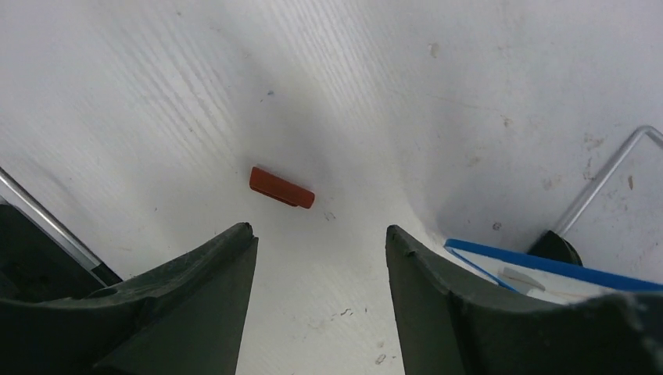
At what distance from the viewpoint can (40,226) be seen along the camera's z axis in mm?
201

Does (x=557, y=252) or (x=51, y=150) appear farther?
(x=557, y=252)

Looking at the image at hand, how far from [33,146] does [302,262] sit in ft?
0.561

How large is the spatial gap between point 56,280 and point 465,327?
0.246 metres

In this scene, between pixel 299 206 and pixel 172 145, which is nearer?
pixel 172 145

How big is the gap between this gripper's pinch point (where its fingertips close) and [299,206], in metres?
0.073

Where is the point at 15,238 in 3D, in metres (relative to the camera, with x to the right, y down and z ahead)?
(-0.183, 0.027, 0.195)

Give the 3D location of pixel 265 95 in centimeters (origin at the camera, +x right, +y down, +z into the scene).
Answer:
(-3.6, -5.5, 19.2)

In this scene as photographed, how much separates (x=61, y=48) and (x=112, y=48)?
0.024 metres

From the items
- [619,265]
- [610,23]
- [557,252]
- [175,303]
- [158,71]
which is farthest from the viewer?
[619,265]

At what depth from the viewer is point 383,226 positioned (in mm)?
235

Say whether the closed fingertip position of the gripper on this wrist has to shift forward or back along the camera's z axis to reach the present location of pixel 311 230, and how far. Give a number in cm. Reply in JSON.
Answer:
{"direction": "forward", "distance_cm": 7.9}

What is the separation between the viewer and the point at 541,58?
0.208m

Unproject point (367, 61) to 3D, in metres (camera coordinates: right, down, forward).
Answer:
(0.022, -0.075, 0.194)

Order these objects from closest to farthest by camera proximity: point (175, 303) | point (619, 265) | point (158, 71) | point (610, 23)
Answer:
point (175, 303) < point (158, 71) < point (610, 23) < point (619, 265)

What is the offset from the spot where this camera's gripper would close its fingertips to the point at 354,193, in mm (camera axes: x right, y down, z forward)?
(21, -16, 74)

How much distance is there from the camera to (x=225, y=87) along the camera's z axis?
188mm

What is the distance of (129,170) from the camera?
19.6cm

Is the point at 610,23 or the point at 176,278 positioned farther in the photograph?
the point at 610,23

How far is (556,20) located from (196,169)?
0.767 feet

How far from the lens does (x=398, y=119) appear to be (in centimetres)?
20.9

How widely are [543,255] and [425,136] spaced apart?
0.451ft

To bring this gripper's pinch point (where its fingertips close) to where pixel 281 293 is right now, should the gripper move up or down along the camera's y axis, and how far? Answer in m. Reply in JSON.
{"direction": "down", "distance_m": 0.056}

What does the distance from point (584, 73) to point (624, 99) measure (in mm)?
40

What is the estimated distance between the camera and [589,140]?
235 mm

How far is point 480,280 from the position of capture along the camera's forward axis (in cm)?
8.6

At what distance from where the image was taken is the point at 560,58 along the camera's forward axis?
0.211m
